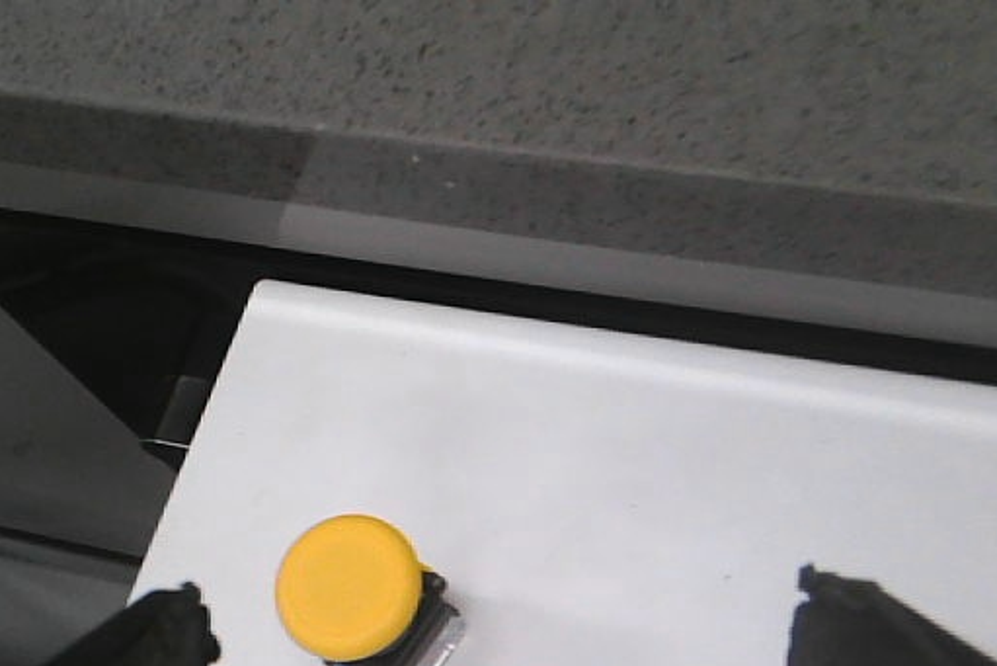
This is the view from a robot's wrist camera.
Prompt: Ignore everything else; how wide is the yellow button?
Response: The yellow button measures 0.038 metres across.

Prompt: Guess how far the yellow button is from the lens.
Response: The yellow button has a depth from the camera of 0.246 metres.

